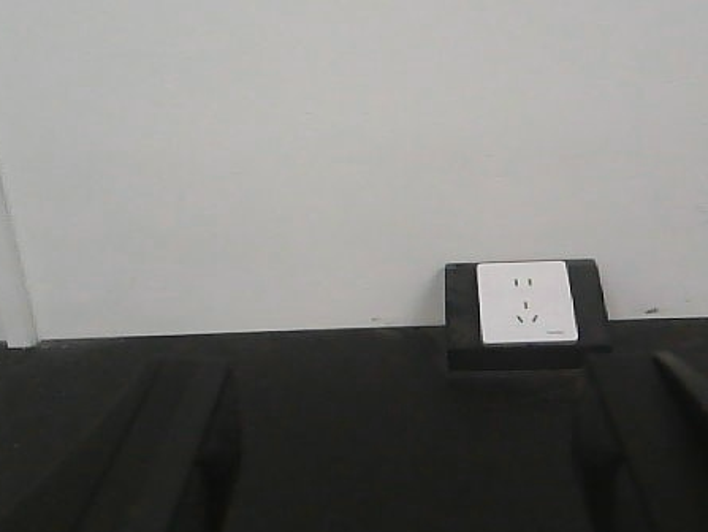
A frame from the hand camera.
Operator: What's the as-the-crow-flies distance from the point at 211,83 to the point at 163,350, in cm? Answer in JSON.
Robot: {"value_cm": 27.2}
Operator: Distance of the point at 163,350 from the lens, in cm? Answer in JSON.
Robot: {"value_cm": 80.2}
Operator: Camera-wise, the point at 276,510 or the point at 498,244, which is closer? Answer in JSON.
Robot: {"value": "point at 276,510"}
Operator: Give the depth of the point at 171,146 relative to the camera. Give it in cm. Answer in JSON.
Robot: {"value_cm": 74.5}
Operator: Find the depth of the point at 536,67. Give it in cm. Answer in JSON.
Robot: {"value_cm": 68.2}
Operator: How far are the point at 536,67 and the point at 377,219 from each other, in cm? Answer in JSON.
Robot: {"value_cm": 20.7}
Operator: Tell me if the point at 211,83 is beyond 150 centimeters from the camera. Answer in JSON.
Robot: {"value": false}
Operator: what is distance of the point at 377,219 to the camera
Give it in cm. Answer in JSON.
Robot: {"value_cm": 75.6}
